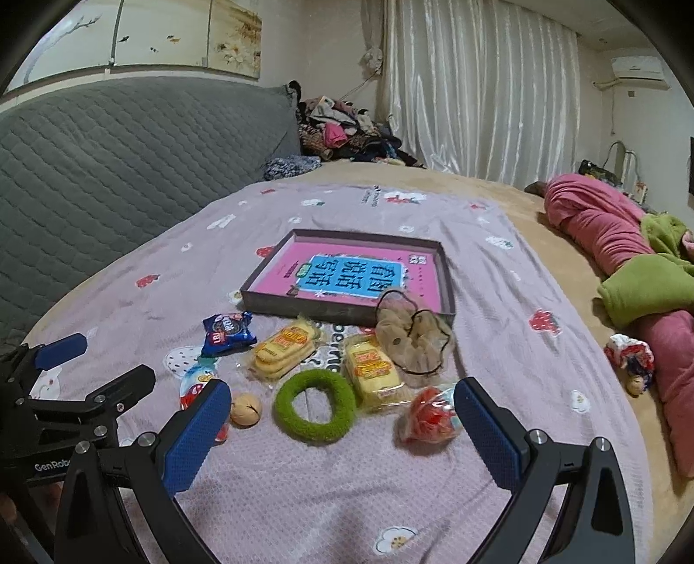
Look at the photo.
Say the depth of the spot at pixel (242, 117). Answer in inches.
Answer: 42.0
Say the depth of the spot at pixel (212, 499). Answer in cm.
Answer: 14.3
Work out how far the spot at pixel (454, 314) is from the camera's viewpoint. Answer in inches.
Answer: 12.8
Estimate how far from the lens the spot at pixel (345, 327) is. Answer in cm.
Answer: 35.5
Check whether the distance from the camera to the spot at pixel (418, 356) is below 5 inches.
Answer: No.
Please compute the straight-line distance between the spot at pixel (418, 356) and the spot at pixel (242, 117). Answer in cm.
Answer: 133.3
